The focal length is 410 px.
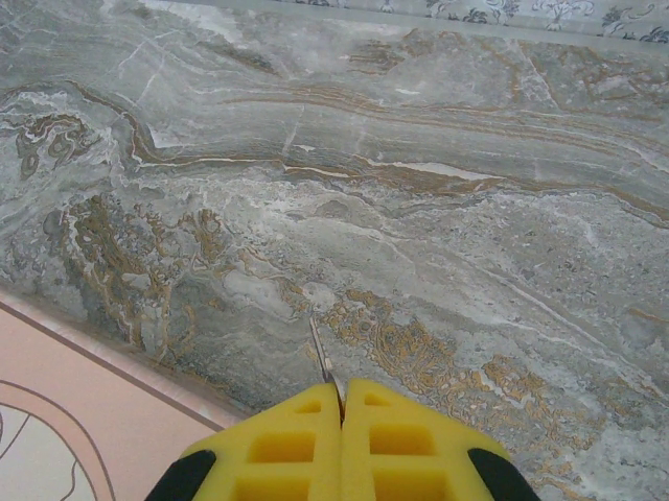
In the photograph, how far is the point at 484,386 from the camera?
6.83 inches

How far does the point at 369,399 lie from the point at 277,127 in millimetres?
192

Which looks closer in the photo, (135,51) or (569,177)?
(569,177)

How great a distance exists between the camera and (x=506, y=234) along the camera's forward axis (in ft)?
0.660

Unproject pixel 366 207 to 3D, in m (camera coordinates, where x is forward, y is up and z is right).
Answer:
(0.213, 0.023, 0.016)

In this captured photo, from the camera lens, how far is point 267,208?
0.217 metres

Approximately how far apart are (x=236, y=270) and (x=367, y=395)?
0.440ft

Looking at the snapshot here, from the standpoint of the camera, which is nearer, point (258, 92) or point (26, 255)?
point (26, 255)

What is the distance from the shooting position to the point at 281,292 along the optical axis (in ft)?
0.648

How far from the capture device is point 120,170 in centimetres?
23.5

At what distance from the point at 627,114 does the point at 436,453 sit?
0.244 m

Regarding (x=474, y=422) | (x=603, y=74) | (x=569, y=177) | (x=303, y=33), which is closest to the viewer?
(x=474, y=422)

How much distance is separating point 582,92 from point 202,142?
22.3cm

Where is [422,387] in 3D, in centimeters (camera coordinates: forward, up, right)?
(17.5, -5.9, 3.7)

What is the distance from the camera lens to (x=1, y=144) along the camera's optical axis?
0.250 meters

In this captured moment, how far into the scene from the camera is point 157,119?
0.249 metres

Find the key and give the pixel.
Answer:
(322,361)

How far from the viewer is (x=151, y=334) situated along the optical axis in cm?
19.4
